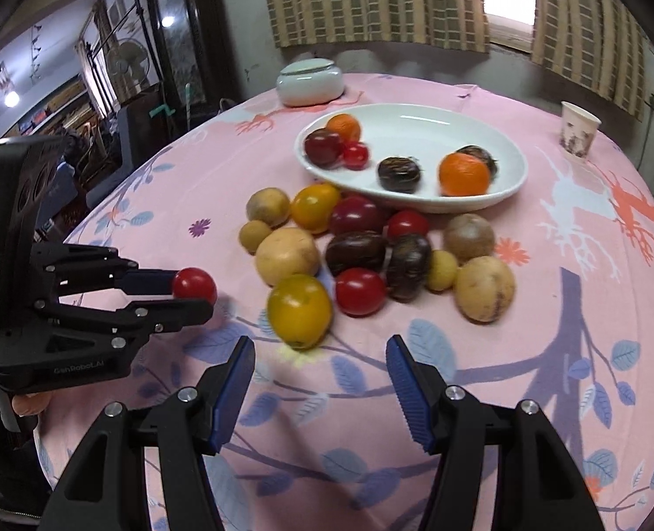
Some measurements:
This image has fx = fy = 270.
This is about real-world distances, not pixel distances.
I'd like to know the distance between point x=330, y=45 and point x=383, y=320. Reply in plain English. About 1257 mm, straight-line.
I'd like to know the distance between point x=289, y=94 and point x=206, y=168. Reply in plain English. About 244 mm, straight-line.
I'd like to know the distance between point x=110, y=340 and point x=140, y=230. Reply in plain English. About 240 mm, straight-line.
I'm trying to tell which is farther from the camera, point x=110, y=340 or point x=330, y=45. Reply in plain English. Point x=330, y=45 is farther.
